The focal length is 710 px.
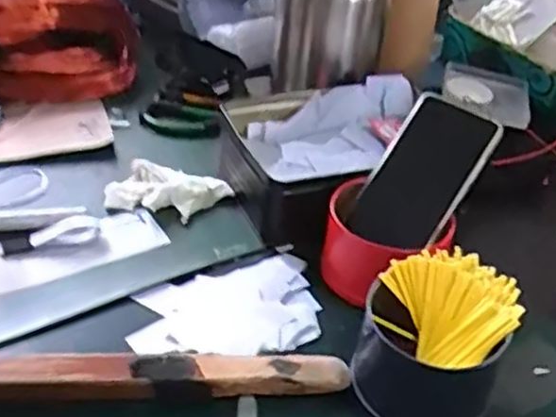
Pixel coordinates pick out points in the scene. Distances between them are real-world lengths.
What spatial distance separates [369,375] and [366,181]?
0.608 feet

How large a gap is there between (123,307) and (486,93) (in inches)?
19.17

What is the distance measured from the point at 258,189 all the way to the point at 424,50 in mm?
377

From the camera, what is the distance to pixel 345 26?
0.764 m

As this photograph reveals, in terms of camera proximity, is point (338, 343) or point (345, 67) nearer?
point (338, 343)

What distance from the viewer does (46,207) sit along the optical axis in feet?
2.131

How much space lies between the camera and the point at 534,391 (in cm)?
51.0

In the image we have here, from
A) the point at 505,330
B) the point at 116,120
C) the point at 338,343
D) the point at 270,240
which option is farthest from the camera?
the point at 116,120

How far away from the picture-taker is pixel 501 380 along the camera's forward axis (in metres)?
0.511

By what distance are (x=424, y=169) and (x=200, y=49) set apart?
36.0 cm

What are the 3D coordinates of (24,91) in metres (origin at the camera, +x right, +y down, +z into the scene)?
(-0.278, -0.127, 0.811)

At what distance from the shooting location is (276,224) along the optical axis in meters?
0.617

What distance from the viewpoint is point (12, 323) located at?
0.538 metres

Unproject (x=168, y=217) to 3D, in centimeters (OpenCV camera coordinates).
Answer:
(-9.9, 0.9, 65.8)

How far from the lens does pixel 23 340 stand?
0.528 meters

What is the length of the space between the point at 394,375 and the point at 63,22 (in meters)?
0.591

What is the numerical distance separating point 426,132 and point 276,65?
0.269 m

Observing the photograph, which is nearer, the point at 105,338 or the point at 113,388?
the point at 113,388

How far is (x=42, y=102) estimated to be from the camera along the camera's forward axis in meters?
0.810

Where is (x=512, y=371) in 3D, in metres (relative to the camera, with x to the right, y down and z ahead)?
(0.177, 0.123, 0.523)

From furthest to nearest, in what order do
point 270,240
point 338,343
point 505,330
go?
point 270,240, point 338,343, point 505,330

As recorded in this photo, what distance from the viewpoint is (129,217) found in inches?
25.55

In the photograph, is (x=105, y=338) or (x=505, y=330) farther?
(x=105, y=338)
